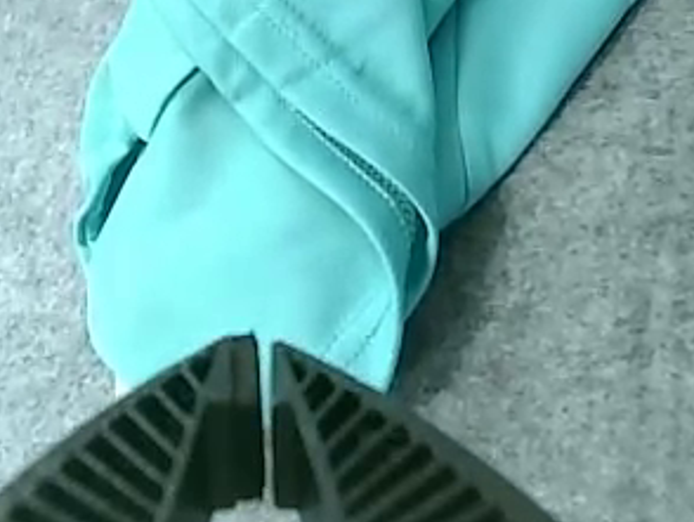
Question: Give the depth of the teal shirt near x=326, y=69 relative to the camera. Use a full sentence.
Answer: The distance from the camera to the teal shirt near x=326, y=69 comes out to 26.3 centimetres.

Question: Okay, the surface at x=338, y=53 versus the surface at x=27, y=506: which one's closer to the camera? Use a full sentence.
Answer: Looking at the surface at x=338, y=53 and the surface at x=27, y=506, the camera sits closer to the surface at x=27, y=506.

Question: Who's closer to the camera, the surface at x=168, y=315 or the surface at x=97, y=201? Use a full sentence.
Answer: Between the surface at x=168, y=315 and the surface at x=97, y=201, the one closer to the camera is the surface at x=168, y=315.

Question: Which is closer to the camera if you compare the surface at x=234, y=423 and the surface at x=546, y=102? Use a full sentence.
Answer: Of the surface at x=234, y=423 and the surface at x=546, y=102, the camera is closer to the surface at x=234, y=423.

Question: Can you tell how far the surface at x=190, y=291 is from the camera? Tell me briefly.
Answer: The camera depth at the surface at x=190, y=291 is 26.5 centimetres.

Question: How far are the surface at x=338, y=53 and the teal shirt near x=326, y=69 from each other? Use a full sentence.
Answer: The Euclidean distance from the surface at x=338, y=53 to the teal shirt near x=326, y=69 measures 0.5 centimetres.

